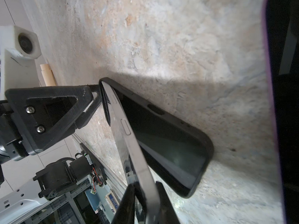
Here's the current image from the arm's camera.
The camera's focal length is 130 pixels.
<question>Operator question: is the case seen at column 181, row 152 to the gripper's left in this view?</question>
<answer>no</answer>
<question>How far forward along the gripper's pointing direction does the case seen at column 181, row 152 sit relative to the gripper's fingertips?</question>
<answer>It's 0.021m.</answer>
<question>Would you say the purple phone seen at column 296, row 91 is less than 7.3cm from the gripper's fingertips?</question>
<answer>no</answer>
